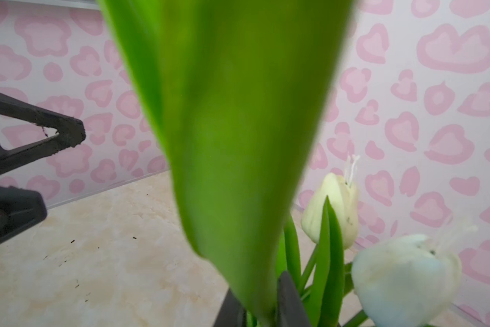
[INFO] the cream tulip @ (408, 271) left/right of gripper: right
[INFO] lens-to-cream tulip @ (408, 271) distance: 0.104 metres
